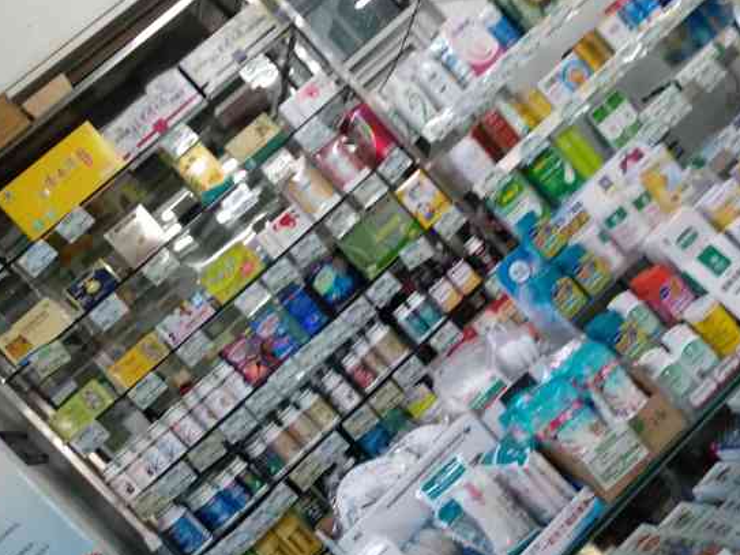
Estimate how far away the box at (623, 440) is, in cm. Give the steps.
Opposite edges: (570, 475), (657, 391)
True span ≈ 17.5 cm
Apparent span = √((657 - 570)² + (475 - 391)²) = 121 px
Focal length ≈ 950 px
Depth = focal length · true span / apparent span = 950 · 17.5 / 121 = 137.4 cm
